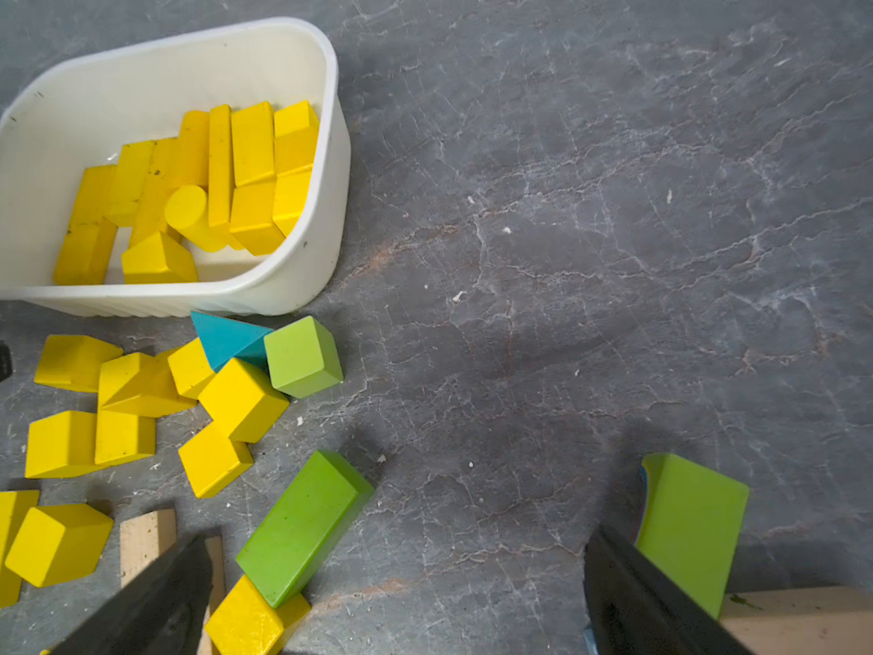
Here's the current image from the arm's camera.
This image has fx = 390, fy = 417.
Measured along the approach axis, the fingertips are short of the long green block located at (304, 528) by 0.064 metres.
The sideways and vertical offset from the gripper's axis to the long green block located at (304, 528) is 0.041 metres left and 0.067 metres down.
